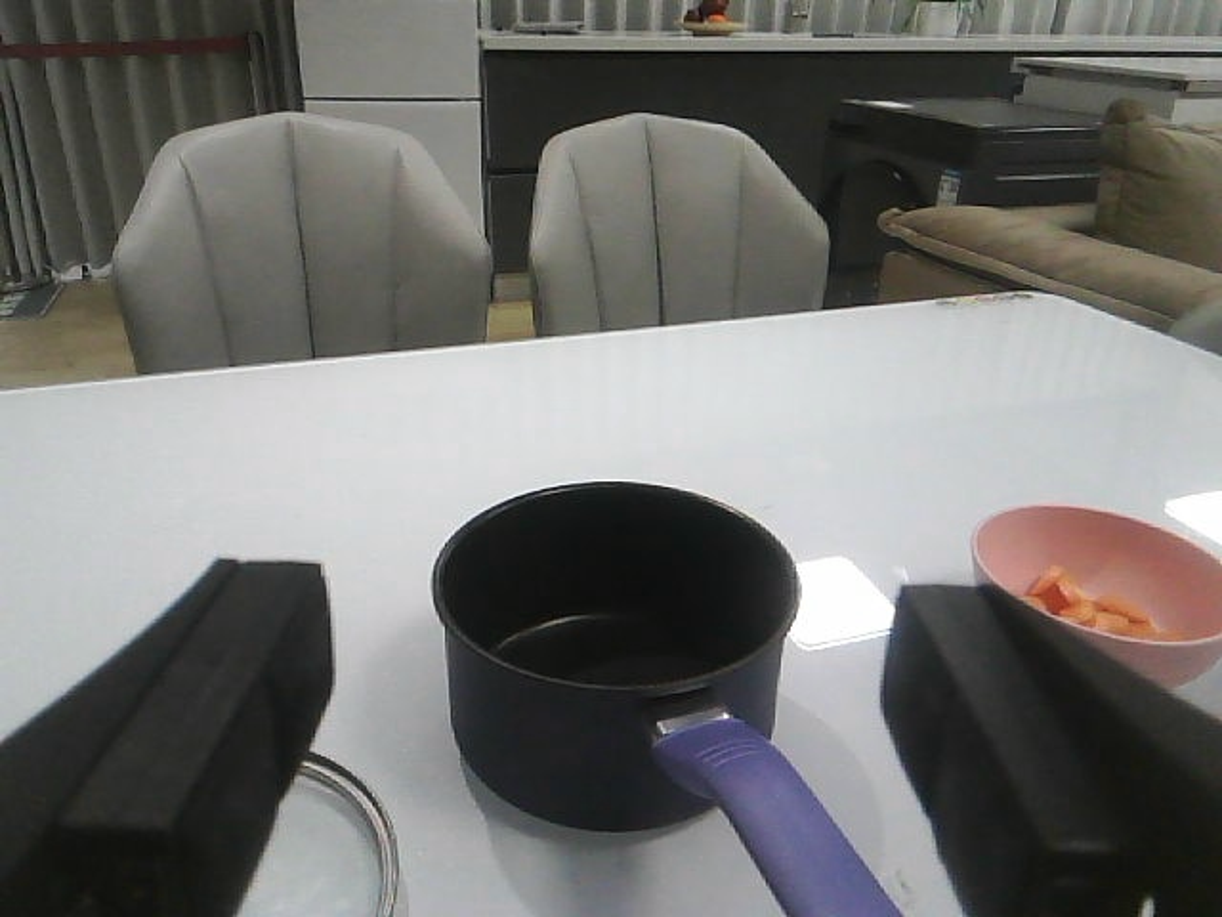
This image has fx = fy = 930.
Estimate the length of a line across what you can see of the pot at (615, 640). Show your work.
Physical size ≈ 13.9 cm
Edges: (476, 774), (776, 684)
Apparent size = sqrt((776 - 476)^2 + (774 - 684)^2) = 313 px
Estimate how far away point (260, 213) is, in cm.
129.1
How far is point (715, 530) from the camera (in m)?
0.488
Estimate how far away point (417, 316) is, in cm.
134.3
